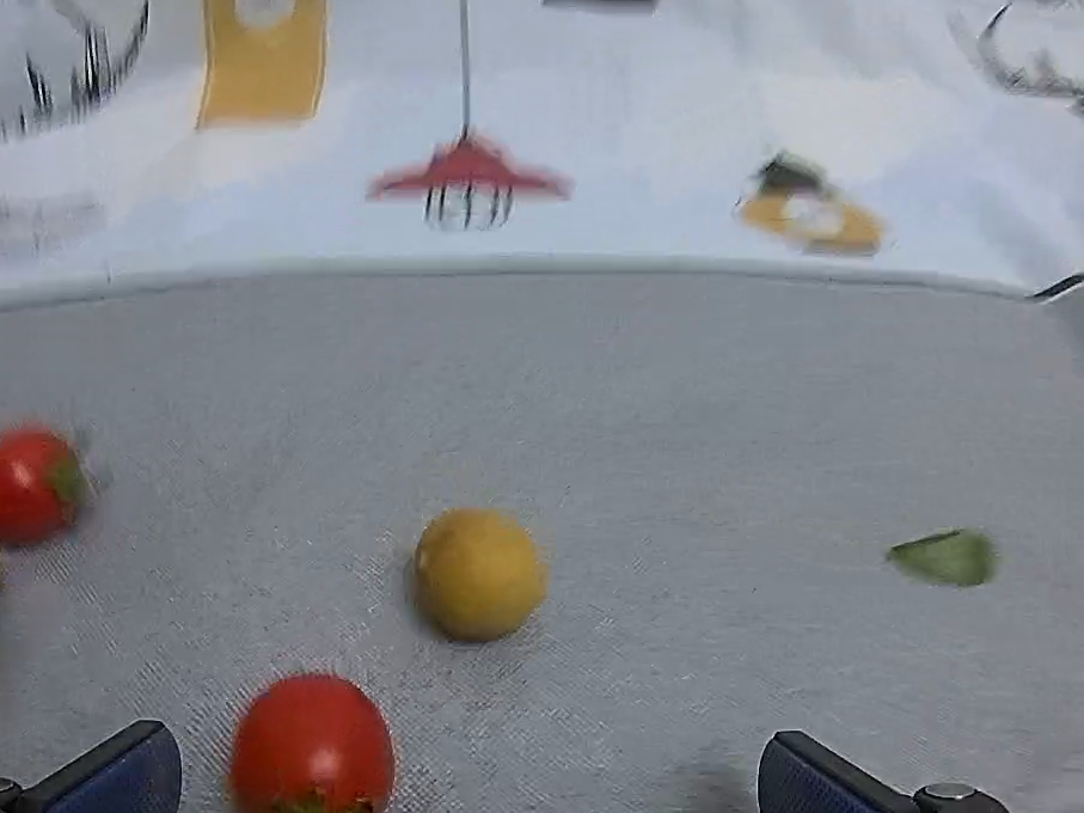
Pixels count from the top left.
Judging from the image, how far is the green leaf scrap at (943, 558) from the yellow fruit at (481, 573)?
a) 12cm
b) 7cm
a
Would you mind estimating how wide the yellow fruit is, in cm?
3cm
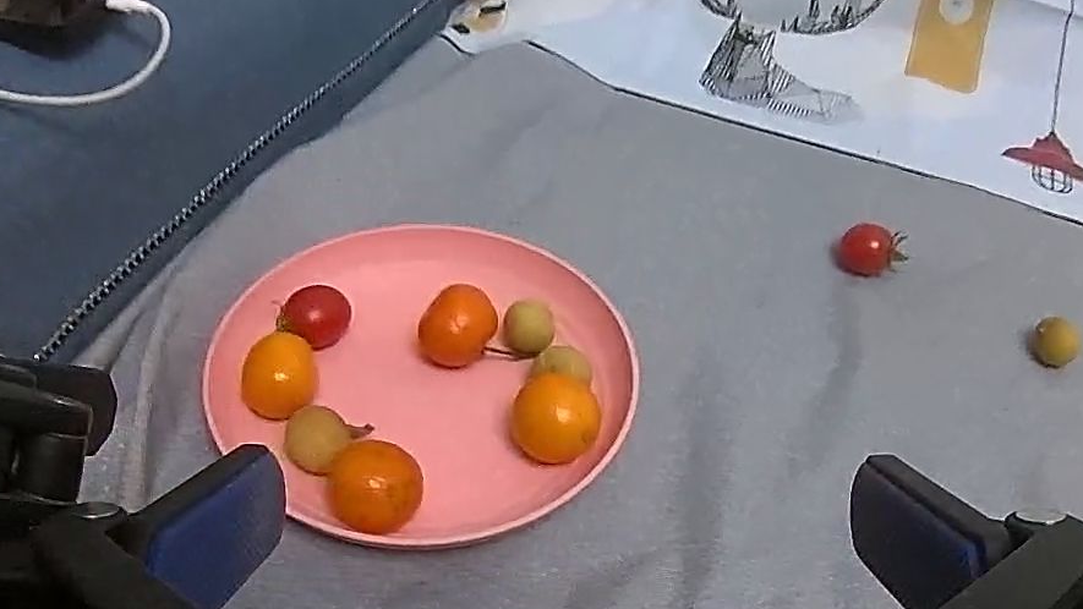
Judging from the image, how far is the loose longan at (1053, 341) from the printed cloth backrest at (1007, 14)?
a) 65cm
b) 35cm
b
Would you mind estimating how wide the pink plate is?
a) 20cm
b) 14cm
a
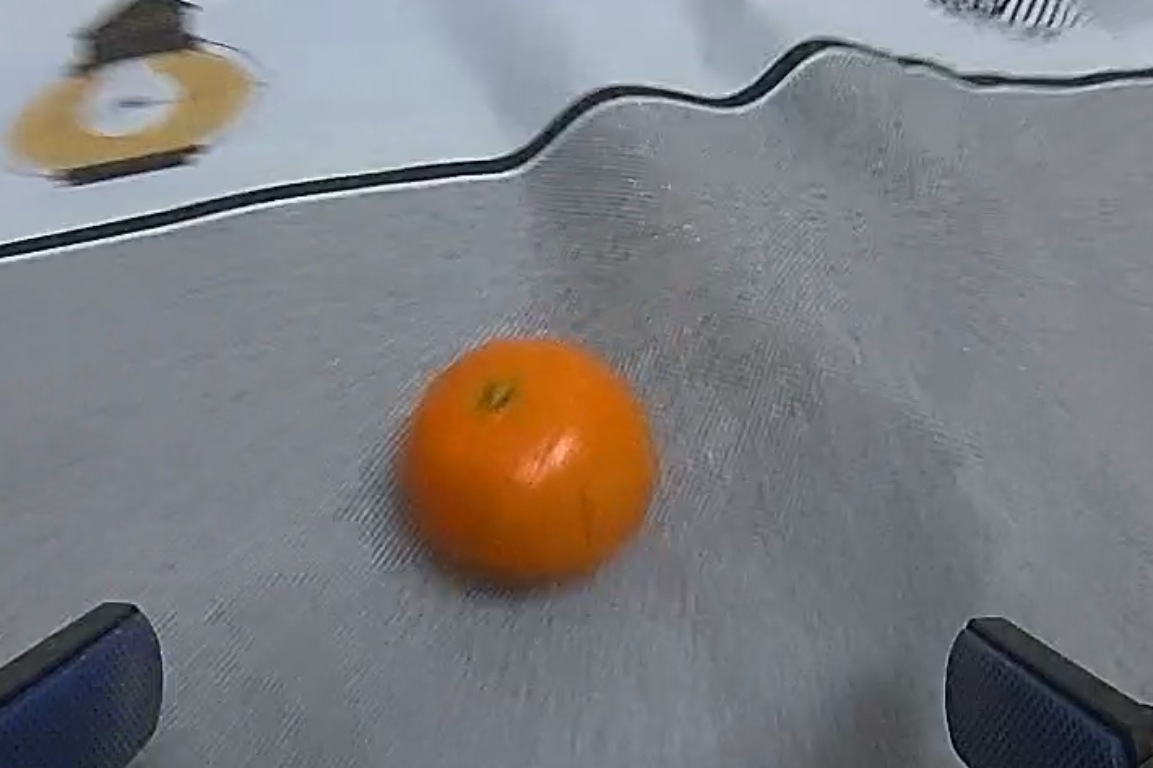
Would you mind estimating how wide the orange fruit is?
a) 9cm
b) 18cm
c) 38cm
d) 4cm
d
